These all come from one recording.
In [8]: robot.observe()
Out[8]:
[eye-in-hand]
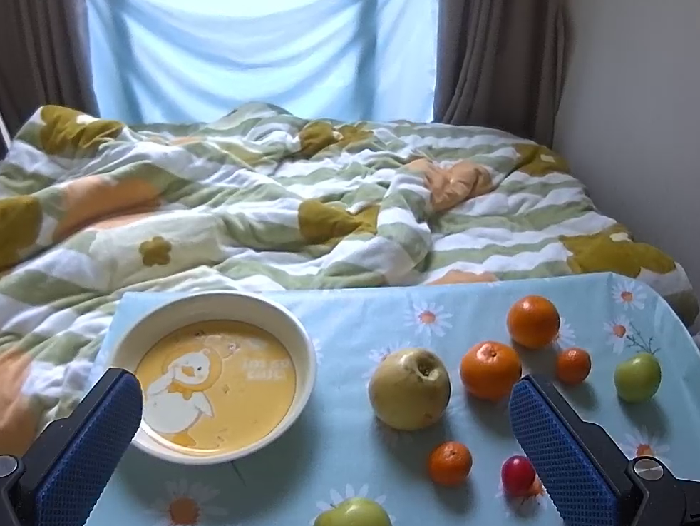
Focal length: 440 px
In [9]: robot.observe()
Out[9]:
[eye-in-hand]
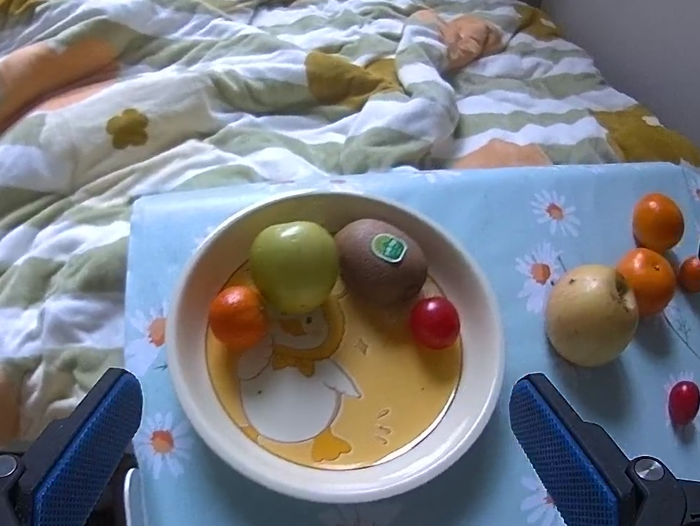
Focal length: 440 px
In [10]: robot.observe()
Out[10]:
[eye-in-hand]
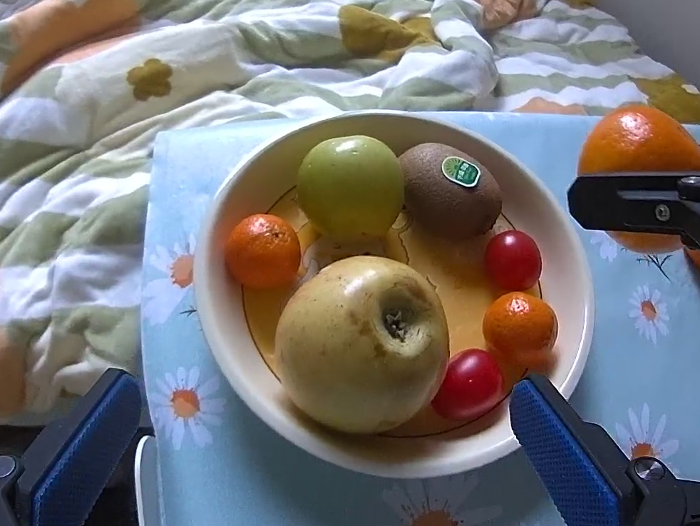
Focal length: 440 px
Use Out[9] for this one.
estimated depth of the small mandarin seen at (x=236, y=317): 9in
